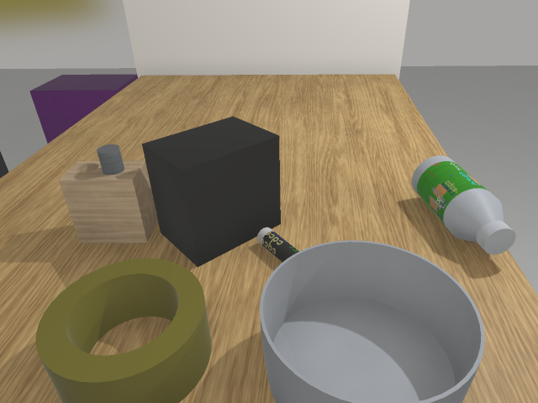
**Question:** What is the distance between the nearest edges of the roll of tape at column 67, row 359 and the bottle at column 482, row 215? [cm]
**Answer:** 25.4 centimetres

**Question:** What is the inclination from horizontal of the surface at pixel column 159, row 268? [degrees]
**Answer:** 0 deg

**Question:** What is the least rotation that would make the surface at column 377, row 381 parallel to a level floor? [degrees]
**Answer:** 0 deg

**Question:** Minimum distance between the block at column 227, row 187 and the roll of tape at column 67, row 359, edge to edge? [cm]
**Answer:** 4.8 centimetres

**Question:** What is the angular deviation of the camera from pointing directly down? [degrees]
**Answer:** 58 deg

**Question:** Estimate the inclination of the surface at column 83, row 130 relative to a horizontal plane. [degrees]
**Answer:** 0 deg

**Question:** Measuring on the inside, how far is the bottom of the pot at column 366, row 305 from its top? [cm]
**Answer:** 5.8 centimetres

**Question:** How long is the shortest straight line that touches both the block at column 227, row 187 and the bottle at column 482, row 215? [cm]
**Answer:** 16.2 centimetres

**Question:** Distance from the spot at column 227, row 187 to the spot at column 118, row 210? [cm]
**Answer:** 11.9 centimetres

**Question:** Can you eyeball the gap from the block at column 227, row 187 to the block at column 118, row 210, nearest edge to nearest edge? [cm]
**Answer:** 1.0 centimetres

